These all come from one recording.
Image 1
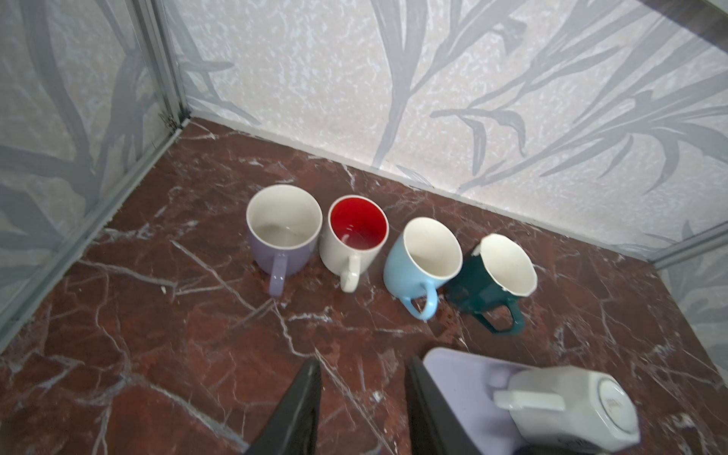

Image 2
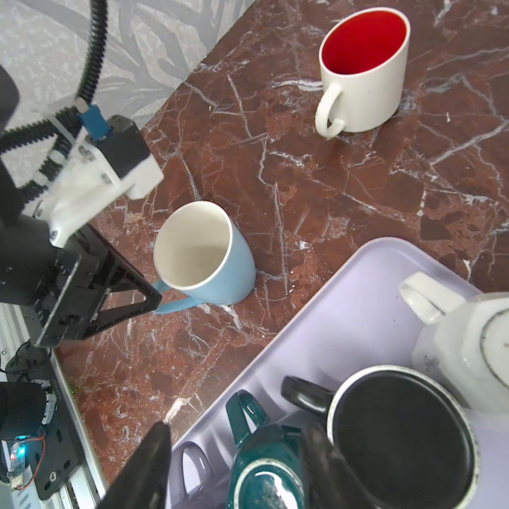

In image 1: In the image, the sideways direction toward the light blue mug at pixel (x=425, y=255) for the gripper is right.
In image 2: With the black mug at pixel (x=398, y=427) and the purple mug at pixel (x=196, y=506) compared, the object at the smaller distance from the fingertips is the black mug.
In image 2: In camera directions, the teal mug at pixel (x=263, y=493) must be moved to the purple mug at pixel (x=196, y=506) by 1.8 inches left, 1.4 inches down and 1.5 inches forward.
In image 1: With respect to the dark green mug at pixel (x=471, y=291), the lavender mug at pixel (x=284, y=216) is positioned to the left in the frame.
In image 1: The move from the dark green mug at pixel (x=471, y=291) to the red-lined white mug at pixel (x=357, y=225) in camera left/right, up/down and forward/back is 6.2 inches left, 3.4 inches up and 1.5 inches forward.
